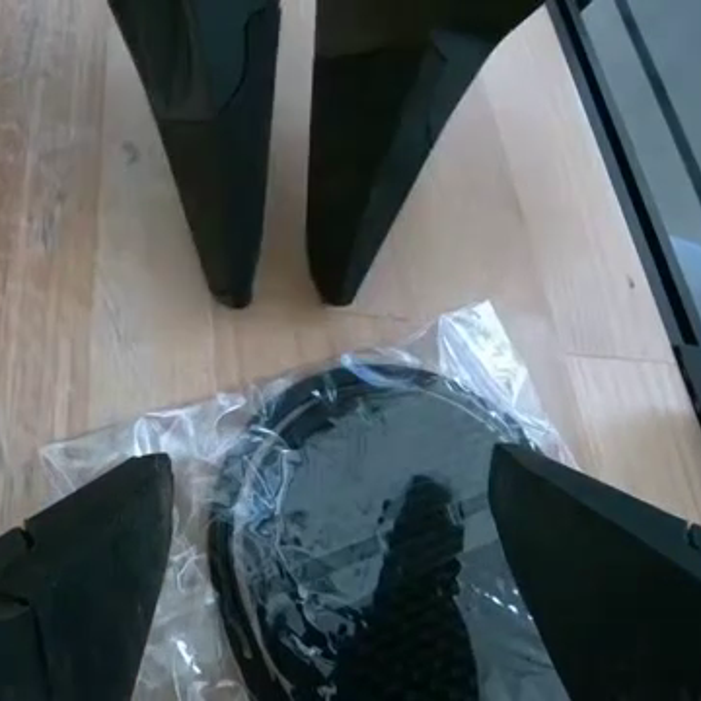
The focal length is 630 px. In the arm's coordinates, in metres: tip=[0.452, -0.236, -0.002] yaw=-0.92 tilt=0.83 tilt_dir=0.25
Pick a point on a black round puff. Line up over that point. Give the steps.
Black round puff: at (351, 495)
Spot straight below the gripper: (290, 482)
Gap right in the image: about 0.012 m
Gap up in the image: about -0.002 m
Image right, in the arm's axes = (cos(yaw), sin(yaw)) = (cos(-0.92), sin(-0.92)) = (0.606, -0.796)
Image up, in the arm's axes = (-sin(yaw), cos(yaw)) = (0.796, 0.606)
Move = gap right * image right + gap up * image up = 0.012 * (0.606, -0.796) + (-0.002) * (0.796, 0.606) = (0.006, -0.011) m
Target = tip + move = (0.452, -0.236) + (0.006, -0.011) = (0.458, -0.247) m
Distance to move = sqrt(0.006^2 + (-0.011)^2) = 0.013 m
Lined up before moving (within 0.02 m)? 0.013 < 0.02, so yes
